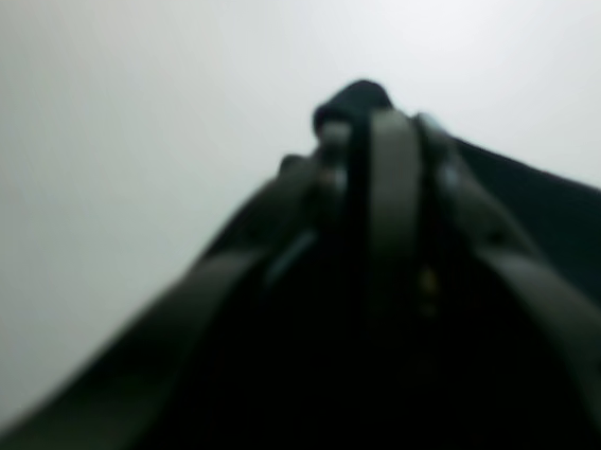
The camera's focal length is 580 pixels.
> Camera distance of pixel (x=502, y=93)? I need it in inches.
7.6 inches
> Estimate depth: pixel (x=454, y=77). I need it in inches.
7.6 inches
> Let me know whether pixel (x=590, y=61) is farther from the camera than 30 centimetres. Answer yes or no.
no
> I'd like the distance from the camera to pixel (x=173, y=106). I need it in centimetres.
19.2 centimetres
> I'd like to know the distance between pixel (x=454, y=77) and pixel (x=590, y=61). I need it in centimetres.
5.2 centimetres
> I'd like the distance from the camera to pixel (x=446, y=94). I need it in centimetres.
19.3 centimetres
